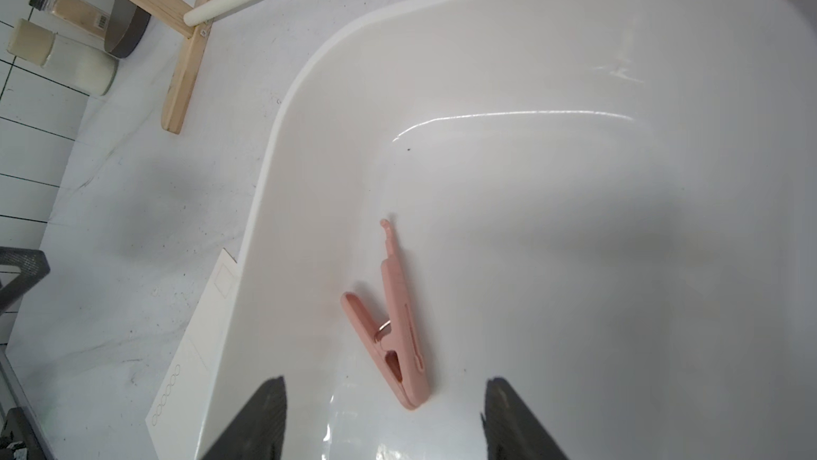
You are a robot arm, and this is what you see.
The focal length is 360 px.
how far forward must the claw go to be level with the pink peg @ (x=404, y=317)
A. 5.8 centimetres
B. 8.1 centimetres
A. 5.8 centimetres

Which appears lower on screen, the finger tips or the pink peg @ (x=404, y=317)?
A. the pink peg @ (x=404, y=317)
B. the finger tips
B. the finger tips

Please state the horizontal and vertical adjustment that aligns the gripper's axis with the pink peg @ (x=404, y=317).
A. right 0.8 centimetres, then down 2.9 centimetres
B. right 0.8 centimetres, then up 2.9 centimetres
A. right 0.8 centimetres, then down 2.9 centimetres

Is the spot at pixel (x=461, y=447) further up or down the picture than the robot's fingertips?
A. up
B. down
B. down

